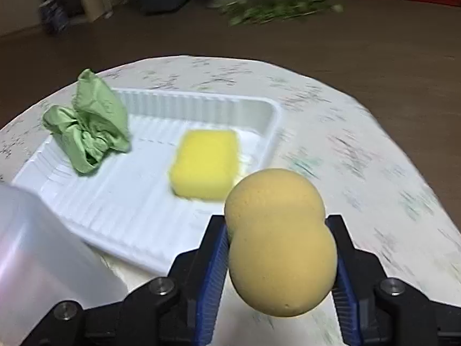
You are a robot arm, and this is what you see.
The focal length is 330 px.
To pick up the tan peanut-shaped sponge, how wide is it across (millimetres)?
Answer: 32 mm
How far off is the tan peanut-shaped sponge from whoever took this picture (millimetres)?
Answer: 92 mm
